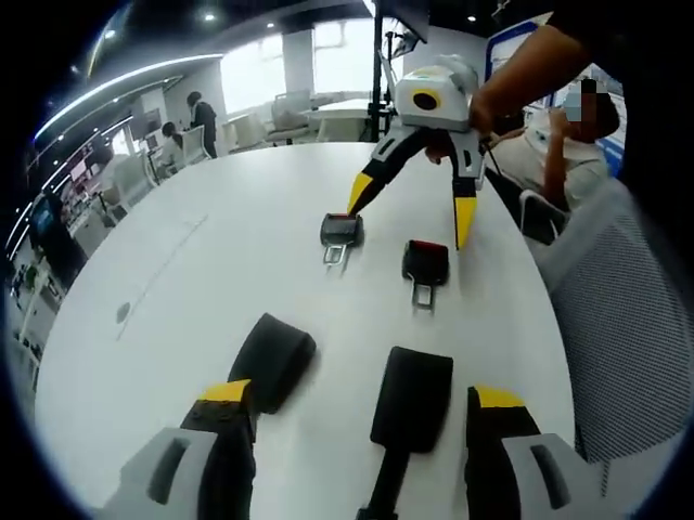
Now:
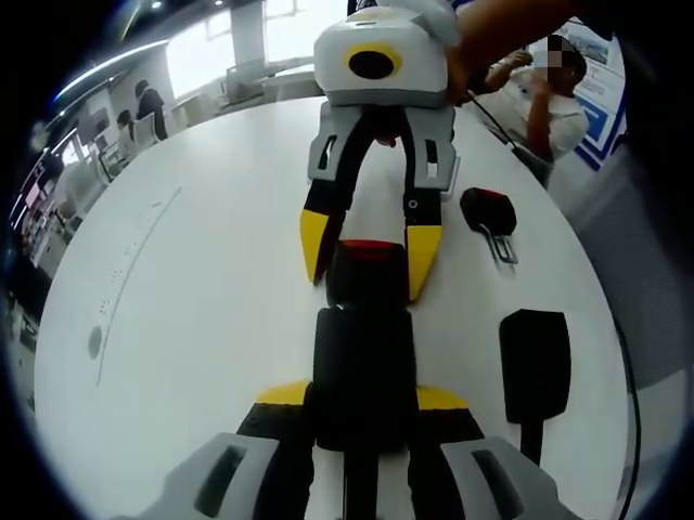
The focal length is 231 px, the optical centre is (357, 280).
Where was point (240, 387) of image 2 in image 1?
[205, 352]
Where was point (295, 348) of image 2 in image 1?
[242, 336]
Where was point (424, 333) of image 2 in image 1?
[324, 345]
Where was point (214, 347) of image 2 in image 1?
[199, 326]
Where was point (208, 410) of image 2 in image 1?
[184, 361]
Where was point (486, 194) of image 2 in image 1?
[423, 243]
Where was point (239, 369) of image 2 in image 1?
[208, 342]
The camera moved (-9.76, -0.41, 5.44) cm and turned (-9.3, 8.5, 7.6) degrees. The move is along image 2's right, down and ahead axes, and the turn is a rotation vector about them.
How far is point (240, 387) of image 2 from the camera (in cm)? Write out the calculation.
Match in image 1: (205, 352)
Lens distortion: too large to triangulate
Depth by eye: about 12.3 cm
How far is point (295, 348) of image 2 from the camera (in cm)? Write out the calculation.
Match in image 1: (242, 336)
Lens distortion: too large to triangulate
Depth by eye: about 13.9 cm
